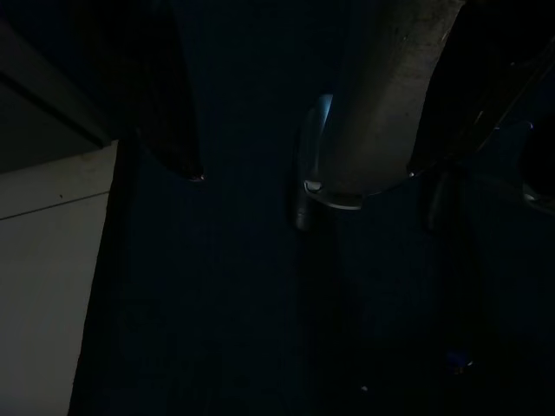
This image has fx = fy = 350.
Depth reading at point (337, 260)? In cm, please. 66.4
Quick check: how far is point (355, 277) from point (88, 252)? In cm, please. 54.2
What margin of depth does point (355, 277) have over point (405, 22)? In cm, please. 55.8
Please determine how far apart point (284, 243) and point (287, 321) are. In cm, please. 14.8
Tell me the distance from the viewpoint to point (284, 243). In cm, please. 67.3
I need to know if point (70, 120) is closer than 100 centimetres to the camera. yes
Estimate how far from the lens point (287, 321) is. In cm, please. 65.4
